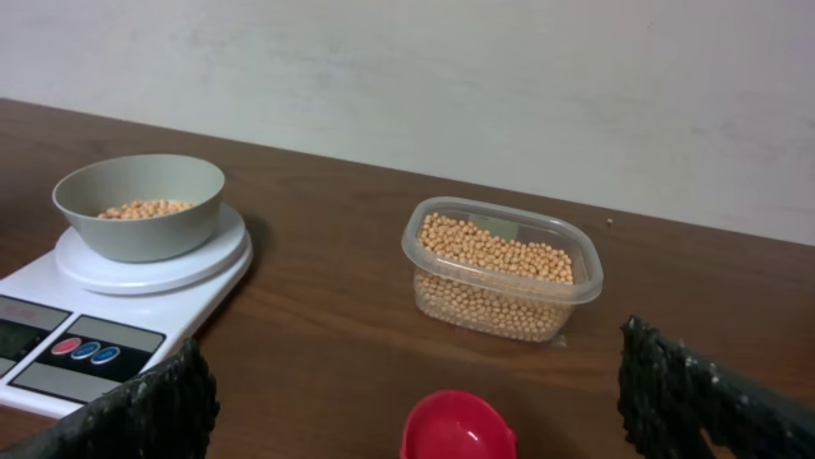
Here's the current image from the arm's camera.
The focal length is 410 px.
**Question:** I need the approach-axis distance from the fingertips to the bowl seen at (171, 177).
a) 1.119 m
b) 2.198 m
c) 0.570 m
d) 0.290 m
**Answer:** d) 0.290 m

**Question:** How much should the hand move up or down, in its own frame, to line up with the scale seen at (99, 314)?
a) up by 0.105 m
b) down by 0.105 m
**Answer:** b) down by 0.105 m

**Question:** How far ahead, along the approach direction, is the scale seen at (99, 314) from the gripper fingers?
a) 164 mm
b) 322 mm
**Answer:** a) 164 mm

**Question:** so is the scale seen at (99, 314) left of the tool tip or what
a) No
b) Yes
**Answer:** b) Yes

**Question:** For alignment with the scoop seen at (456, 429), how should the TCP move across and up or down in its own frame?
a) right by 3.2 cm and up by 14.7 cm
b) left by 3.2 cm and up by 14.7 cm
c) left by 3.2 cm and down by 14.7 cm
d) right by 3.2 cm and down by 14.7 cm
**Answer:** d) right by 3.2 cm and down by 14.7 cm

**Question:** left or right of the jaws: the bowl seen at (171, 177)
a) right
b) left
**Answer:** b) left

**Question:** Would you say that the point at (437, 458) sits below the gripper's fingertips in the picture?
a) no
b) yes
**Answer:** b) yes

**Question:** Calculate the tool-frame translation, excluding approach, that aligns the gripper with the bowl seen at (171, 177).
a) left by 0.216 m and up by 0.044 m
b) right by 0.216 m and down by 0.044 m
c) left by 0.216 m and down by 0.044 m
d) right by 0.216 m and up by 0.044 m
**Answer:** c) left by 0.216 m and down by 0.044 m

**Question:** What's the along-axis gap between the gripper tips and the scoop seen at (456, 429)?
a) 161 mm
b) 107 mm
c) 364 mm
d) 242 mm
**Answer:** b) 107 mm

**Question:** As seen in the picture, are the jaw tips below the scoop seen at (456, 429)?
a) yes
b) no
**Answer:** b) no

